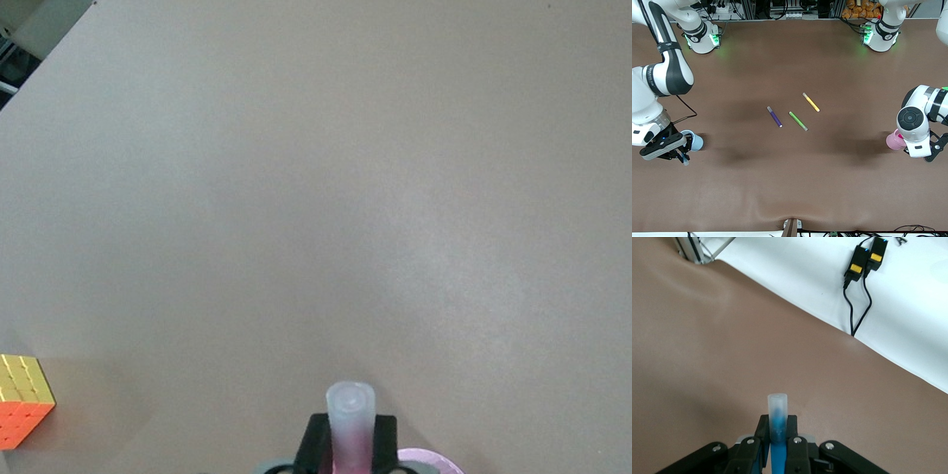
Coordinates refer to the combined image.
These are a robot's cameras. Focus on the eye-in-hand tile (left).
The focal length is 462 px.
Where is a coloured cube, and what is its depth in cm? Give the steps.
Position in the image: (22, 403)
Opposite edges: (27, 357), (27, 436)
Size in pixels = 436 - 357 = 79 px
True size: about 7.1 cm
Depth = focal length * true size / size in pixels = 462 * 7.1 / 79 = 41.5 cm
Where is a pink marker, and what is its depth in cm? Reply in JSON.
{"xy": [350, 416], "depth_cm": 14.6}
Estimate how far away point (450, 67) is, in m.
0.35
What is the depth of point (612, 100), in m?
0.30
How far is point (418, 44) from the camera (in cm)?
36.5
